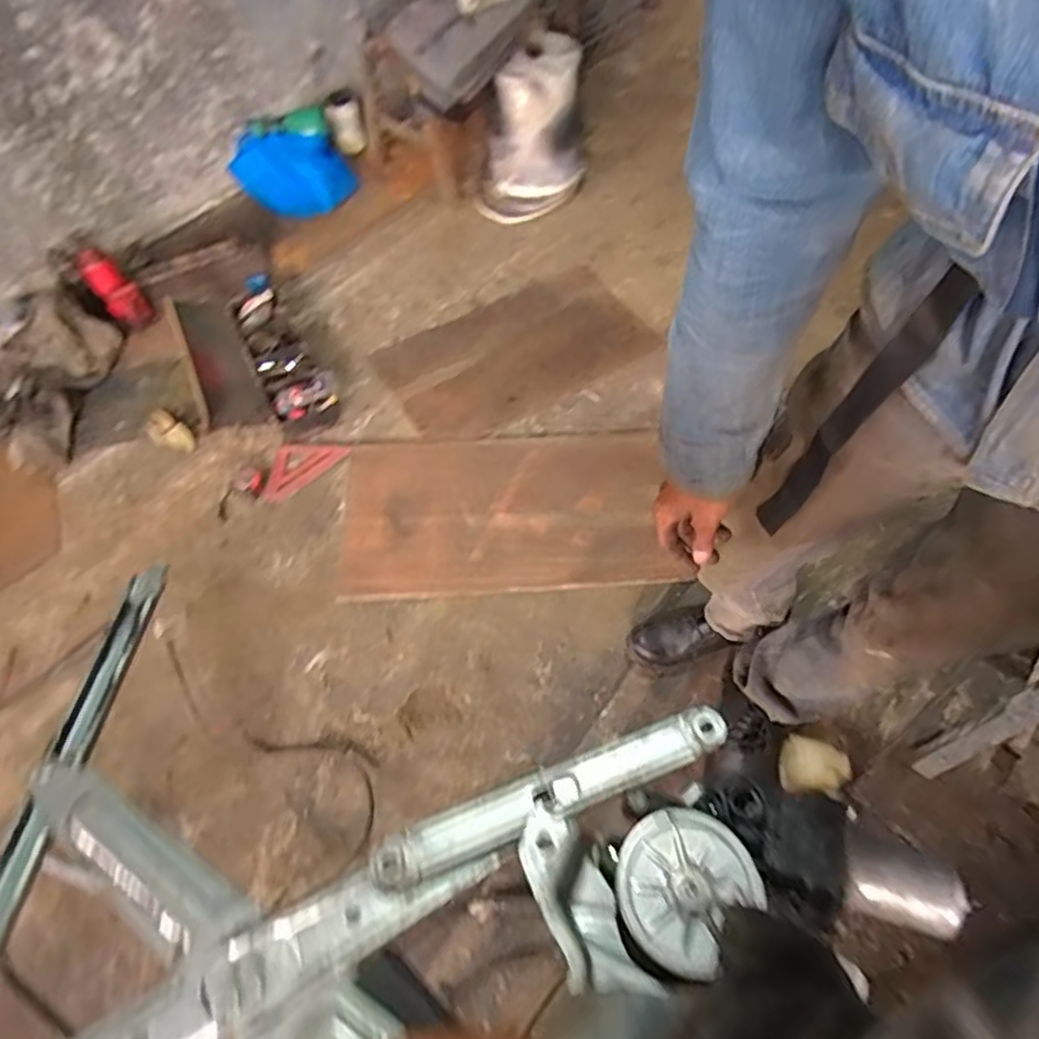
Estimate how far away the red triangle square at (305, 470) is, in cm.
155.0
